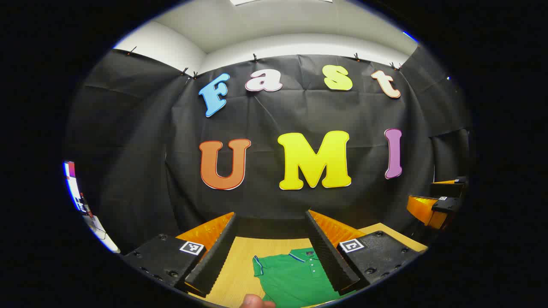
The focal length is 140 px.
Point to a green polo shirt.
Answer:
(293, 276)

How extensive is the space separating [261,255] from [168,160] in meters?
0.76

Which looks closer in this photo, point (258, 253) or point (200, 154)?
point (258, 253)

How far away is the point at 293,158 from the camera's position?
2.041 feet

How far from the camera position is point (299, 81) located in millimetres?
719

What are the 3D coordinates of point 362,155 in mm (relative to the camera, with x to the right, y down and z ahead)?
(447, -1, 577)

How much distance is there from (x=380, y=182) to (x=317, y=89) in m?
0.68

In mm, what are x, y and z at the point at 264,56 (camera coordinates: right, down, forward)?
(-67, -925, 837)

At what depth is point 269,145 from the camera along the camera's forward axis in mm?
653

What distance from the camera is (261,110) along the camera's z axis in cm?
69.8

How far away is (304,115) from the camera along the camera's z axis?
662mm

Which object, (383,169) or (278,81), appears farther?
(278,81)

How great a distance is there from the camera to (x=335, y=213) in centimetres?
58.5

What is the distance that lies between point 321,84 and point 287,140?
47.2 cm

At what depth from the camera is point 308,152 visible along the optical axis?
620 mm

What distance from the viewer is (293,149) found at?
0.63 meters

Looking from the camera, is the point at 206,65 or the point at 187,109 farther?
the point at 206,65

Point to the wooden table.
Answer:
[237,261]

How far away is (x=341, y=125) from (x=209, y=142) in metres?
0.71
